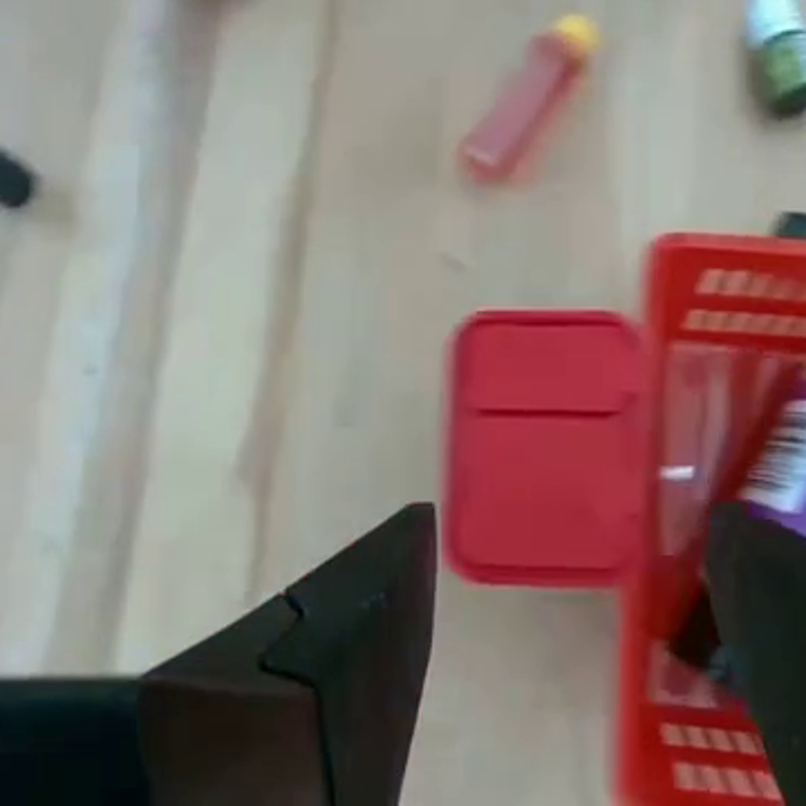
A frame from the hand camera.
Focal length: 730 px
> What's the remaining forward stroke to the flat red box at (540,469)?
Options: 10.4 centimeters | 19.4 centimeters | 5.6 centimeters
5.6 centimeters
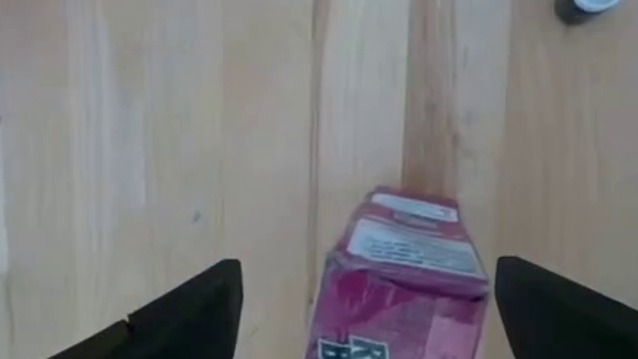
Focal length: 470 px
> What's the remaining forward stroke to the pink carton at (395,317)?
0.8 centimeters.
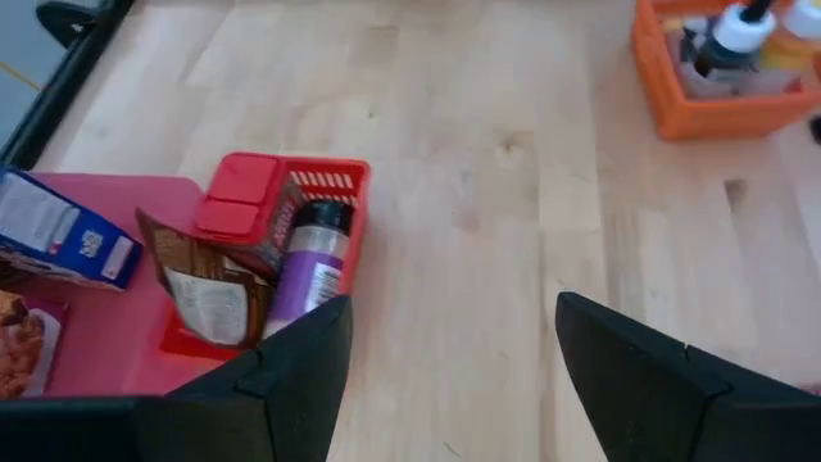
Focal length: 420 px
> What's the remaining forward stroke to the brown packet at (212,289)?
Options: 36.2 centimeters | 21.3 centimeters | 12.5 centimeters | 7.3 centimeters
12.5 centimeters
